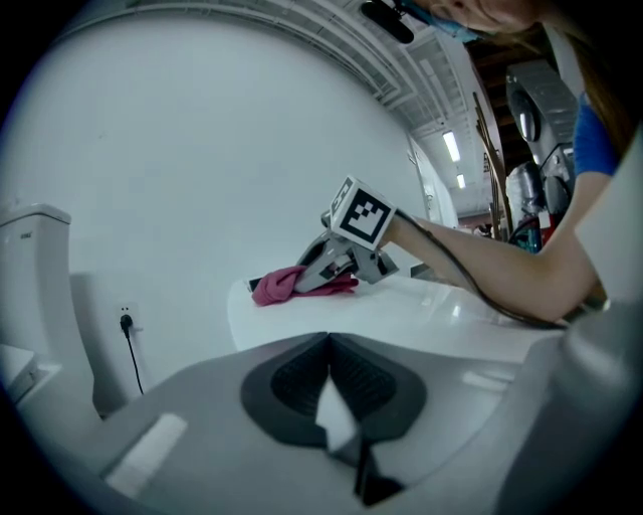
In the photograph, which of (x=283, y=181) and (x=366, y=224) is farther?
(x=283, y=181)

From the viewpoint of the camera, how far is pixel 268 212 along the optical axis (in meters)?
0.543

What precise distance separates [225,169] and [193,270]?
1.206 ft

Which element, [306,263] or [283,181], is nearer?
[306,263]

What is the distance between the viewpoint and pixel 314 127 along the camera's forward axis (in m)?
0.723

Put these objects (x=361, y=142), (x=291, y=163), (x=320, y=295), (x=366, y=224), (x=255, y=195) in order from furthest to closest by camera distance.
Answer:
(x=361, y=142) > (x=291, y=163) > (x=255, y=195) > (x=320, y=295) > (x=366, y=224)

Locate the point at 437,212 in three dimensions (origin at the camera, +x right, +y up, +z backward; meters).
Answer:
(1.920, 0.736, -2.131)

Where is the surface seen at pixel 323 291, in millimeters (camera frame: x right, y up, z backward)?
(0, -57, -245)

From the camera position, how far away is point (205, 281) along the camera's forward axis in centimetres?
39.6

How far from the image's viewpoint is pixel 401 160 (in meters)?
1.467

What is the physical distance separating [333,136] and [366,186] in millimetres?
938

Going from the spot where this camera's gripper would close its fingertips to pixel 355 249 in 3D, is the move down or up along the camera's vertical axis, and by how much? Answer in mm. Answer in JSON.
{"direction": "up", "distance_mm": 62}

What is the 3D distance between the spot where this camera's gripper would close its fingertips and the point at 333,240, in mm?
137

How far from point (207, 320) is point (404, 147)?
2.561 meters

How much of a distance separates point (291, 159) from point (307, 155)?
0.352 ft

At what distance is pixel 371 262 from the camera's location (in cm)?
20.1

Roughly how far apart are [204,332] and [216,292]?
13.7cm

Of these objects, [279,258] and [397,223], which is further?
[279,258]

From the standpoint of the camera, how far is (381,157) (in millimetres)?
1158

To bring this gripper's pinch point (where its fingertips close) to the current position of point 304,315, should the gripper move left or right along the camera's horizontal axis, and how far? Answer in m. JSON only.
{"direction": "left", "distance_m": 0.031}

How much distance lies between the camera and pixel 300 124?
66.6 centimetres

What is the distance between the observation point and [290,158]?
0.617 metres

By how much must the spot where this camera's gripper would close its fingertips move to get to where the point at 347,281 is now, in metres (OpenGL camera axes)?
(0.033, 0.012, -0.142)

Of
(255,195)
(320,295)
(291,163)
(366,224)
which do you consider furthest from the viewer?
(291,163)

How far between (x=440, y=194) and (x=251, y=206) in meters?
3.556

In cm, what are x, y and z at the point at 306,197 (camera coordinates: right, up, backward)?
(-7.2, 26.6, -65.3)

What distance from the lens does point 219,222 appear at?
43.5 centimetres
